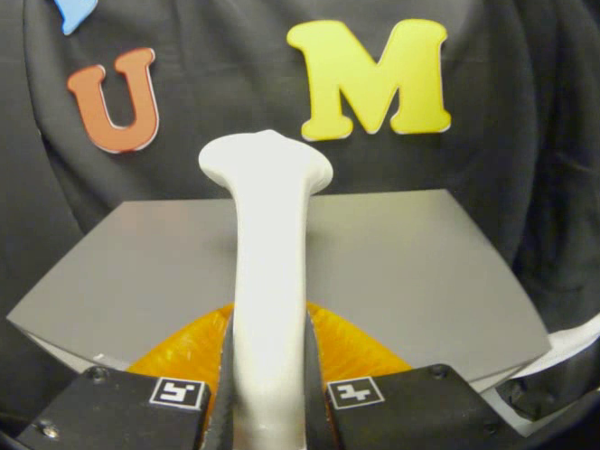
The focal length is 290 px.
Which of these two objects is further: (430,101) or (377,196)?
(430,101)

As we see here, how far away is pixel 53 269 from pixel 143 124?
482mm

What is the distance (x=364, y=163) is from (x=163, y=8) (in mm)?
641

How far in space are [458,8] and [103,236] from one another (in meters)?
0.884

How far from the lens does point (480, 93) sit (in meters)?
0.533

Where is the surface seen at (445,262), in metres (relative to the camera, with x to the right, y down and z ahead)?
(0.151, 0.048, 0.274)

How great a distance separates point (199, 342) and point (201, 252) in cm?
21.4

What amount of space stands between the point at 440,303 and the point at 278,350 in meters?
0.181

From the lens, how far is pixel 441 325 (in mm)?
207

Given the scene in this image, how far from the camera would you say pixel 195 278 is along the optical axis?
268 millimetres

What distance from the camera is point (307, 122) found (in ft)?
1.982

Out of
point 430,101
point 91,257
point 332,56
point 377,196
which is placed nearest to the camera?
point 91,257

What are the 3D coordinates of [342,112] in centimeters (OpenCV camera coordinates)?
(9.6, -27.8, 58.9)

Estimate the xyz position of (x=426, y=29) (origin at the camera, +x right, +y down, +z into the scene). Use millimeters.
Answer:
(298, -474, 449)

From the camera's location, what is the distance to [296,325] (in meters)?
0.117

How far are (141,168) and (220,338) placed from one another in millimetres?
707

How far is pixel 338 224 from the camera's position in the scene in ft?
1.149

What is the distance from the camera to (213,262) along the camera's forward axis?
0.291 m

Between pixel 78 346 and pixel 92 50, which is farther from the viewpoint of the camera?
pixel 92 50

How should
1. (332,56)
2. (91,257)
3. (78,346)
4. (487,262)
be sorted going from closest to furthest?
(78,346)
(487,262)
(91,257)
(332,56)

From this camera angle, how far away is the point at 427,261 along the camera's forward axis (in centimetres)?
27.8

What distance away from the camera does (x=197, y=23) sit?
450 millimetres

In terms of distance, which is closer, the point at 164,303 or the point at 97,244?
the point at 164,303
